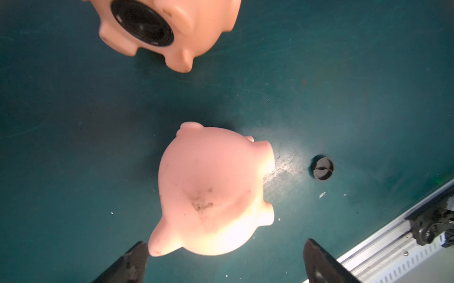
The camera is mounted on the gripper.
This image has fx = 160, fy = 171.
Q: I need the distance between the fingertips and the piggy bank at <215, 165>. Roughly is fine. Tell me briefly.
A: roughly 45mm
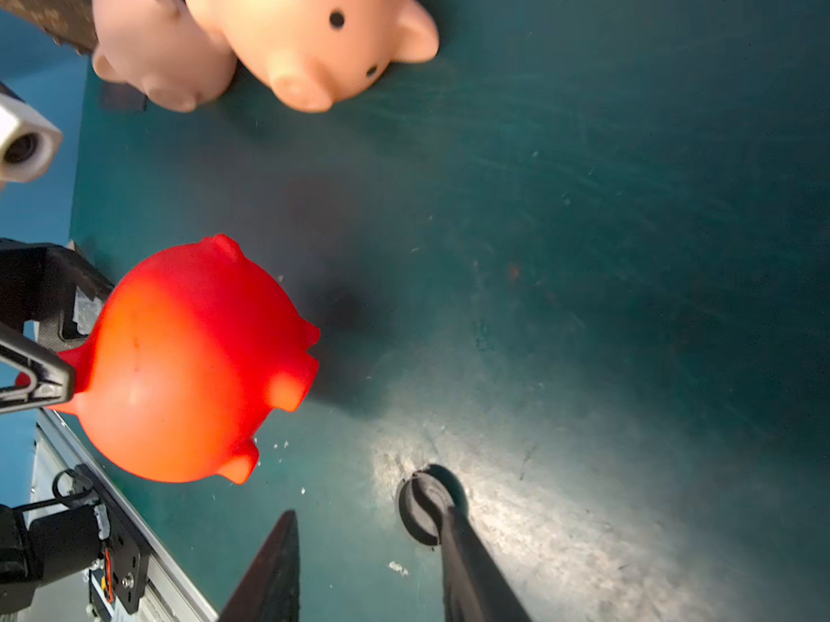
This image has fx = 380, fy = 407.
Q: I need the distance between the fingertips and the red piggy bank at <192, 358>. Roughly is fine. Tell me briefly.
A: roughly 101mm
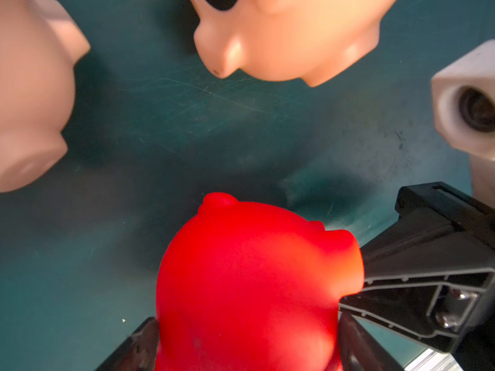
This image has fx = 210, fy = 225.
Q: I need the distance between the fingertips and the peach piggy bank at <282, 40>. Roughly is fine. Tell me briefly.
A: roughly 108mm
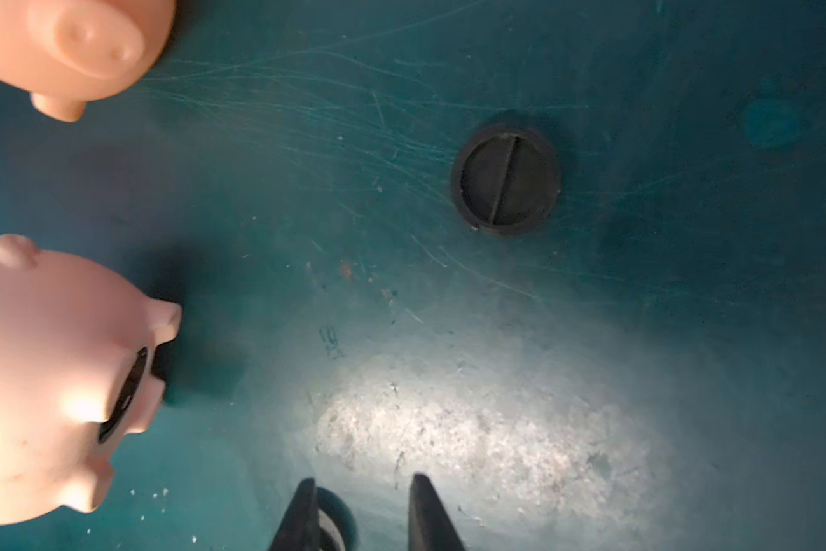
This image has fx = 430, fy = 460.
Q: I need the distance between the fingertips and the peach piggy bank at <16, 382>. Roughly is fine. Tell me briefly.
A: roughly 152mm
